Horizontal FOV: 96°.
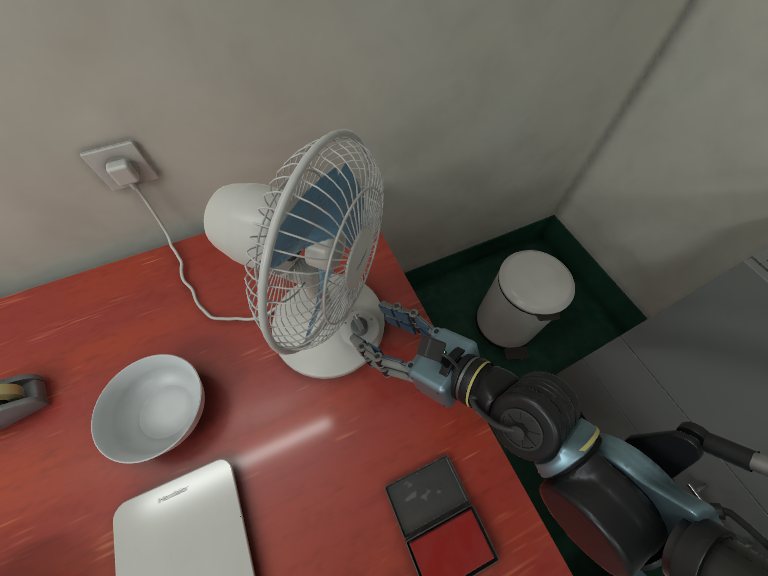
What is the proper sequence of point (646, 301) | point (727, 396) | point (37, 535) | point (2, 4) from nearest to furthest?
point (2, 4), point (37, 535), point (727, 396), point (646, 301)

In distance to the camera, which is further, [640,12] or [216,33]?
[640,12]

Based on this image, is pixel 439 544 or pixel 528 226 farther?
pixel 528 226

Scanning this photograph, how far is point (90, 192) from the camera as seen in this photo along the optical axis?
63.8cm

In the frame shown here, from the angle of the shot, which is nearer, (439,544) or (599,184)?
(439,544)

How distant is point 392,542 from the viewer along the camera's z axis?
1.610ft

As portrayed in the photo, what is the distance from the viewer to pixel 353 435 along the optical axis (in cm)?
55.9

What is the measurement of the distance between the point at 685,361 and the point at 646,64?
2.786 ft

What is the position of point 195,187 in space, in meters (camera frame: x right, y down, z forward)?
(-0.395, -0.211, 0.718)

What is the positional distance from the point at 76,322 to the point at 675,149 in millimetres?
1584

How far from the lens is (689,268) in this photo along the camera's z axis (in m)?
1.115

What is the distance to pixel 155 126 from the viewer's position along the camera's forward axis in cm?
59.4

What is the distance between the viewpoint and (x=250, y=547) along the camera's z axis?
488mm

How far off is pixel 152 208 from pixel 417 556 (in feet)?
2.505

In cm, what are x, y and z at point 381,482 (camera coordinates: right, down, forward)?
(-0.4, 29.9, 52.7)

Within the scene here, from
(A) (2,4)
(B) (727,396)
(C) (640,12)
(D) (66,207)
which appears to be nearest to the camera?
(A) (2,4)

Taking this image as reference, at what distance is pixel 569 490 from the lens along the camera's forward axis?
12.85 inches

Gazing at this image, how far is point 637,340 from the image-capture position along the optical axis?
88.0cm

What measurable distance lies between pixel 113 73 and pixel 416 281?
3.904 ft

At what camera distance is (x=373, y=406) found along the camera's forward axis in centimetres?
58.1

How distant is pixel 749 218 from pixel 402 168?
945mm

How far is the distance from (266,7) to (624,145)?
1186 millimetres

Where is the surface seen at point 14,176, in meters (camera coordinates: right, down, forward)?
(-0.611, -0.184, 0.567)
